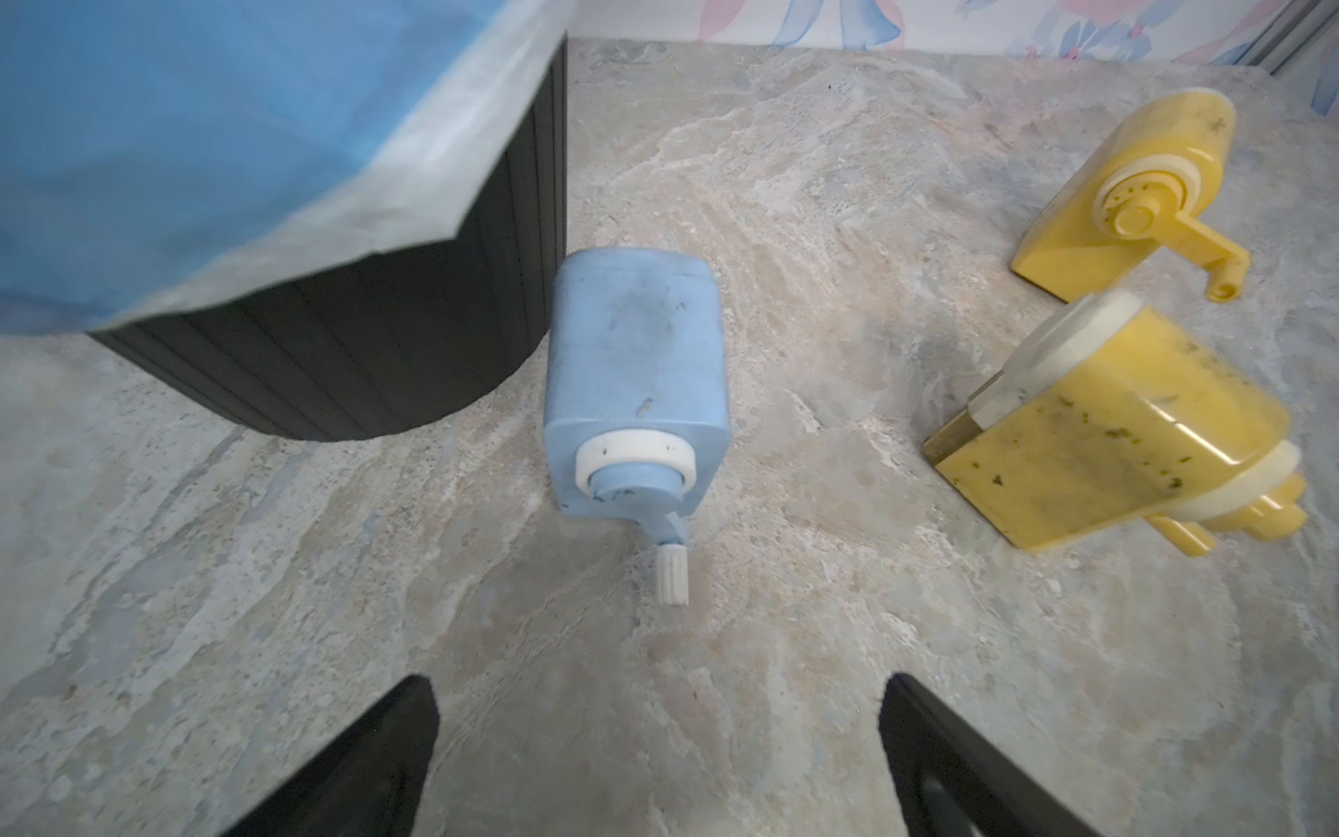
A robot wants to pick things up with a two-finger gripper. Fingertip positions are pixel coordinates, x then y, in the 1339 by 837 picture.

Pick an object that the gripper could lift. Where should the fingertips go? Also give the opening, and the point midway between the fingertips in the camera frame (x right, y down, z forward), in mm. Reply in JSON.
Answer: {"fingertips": [[522, 398], [743, 406]], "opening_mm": 74, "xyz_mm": [-8, -7, 158]}

